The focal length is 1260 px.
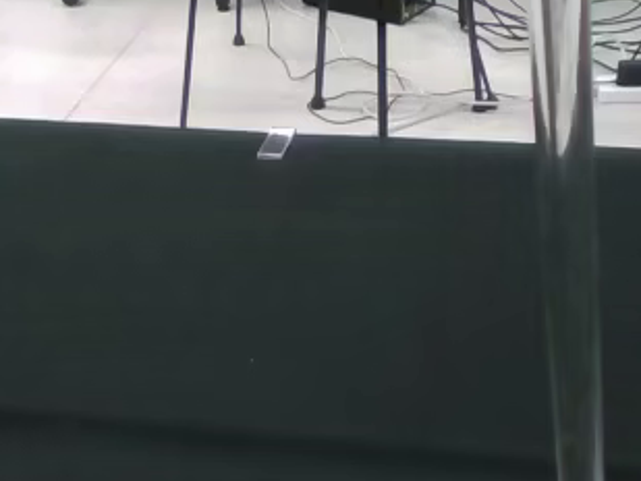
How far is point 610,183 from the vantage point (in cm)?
81.8

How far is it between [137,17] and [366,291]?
2550 millimetres

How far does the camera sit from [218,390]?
0.65 metres

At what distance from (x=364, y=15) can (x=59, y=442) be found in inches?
96.24

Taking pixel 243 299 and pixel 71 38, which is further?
pixel 71 38

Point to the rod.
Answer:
[573,386]

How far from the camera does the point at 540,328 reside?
682 millimetres

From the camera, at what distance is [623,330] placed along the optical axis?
2.222 ft

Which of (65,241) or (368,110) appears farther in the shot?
(368,110)

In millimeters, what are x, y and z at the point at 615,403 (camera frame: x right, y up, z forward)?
(146, -81, 624)

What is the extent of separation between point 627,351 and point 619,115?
201.8cm

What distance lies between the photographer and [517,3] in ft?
10.27

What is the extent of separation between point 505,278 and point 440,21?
7.945ft

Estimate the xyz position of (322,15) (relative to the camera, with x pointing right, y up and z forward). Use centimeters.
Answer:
(0.5, 47.4, 267.0)

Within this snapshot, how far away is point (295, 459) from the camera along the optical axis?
599 mm

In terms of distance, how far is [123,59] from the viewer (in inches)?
115.31

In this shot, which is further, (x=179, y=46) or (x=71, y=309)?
(x=179, y=46)

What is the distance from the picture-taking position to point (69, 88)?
280.4 cm
